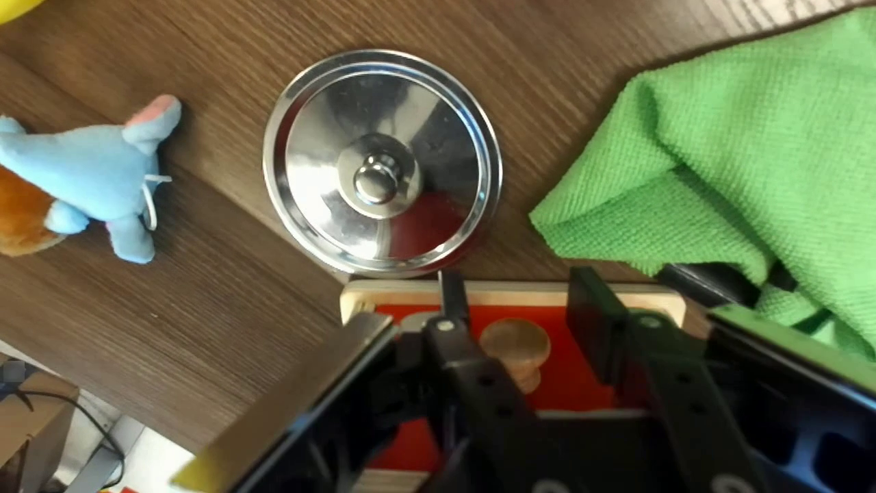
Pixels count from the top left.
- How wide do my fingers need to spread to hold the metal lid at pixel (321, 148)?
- 10.1 centimeters
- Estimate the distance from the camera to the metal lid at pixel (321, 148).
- 20.7 centimeters
